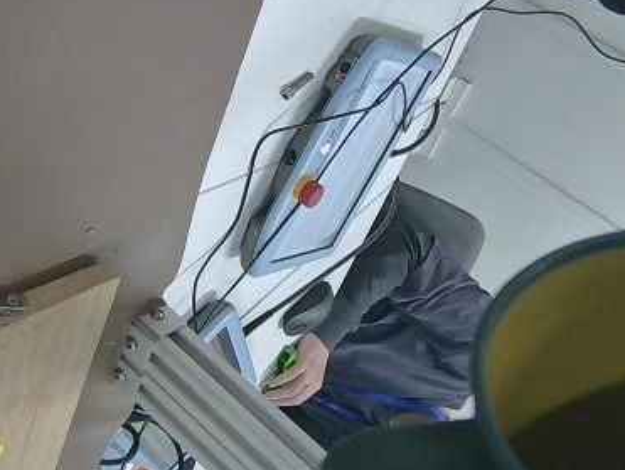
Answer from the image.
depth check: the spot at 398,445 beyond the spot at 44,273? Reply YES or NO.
NO
